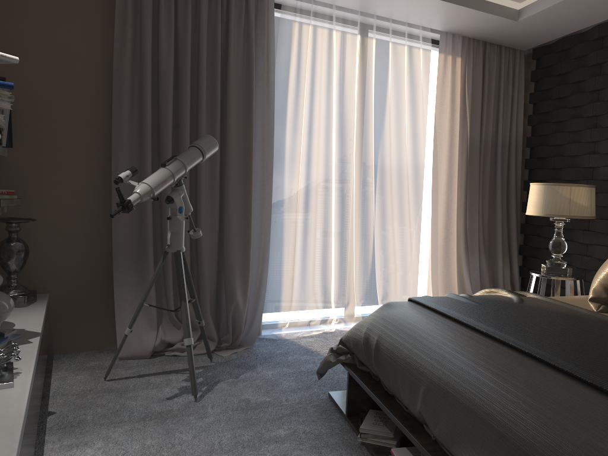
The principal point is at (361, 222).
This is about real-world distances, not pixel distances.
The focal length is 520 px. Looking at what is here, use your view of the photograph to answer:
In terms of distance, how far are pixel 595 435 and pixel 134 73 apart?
127 inches

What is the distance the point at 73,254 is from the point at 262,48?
1.84 m

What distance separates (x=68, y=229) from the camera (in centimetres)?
326

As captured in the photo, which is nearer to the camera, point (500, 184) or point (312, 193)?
point (312, 193)

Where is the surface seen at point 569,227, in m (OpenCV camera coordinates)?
(1.69, 0.04, 4.26)

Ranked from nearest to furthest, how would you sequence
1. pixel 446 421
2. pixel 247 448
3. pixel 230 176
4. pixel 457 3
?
1. pixel 446 421
2. pixel 247 448
3. pixel 230 176
4. pixel 457 3

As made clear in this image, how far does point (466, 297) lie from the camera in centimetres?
263

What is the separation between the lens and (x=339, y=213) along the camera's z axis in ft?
13.6

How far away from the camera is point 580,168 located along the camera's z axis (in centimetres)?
418

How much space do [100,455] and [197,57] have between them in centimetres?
247

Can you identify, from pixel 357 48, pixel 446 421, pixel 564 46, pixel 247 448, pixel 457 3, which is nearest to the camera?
pixel 446 421

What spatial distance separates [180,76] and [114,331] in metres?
1.72

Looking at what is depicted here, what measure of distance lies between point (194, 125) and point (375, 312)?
1.85m

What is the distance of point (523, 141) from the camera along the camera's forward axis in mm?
4983

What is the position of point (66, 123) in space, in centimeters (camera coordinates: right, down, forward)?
(-181, -61, 322)

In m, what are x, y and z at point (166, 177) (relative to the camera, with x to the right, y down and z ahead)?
(-1.02, -0.24, 2.73)

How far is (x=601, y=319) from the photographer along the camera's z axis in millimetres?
2162

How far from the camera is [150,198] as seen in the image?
8.71 feet

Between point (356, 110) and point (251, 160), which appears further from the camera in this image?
point (356, 110)

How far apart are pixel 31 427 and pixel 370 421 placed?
1332 mm

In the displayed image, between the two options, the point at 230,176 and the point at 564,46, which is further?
the point at 564,46

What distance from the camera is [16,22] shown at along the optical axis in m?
3.06

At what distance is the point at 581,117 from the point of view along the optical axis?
421cm
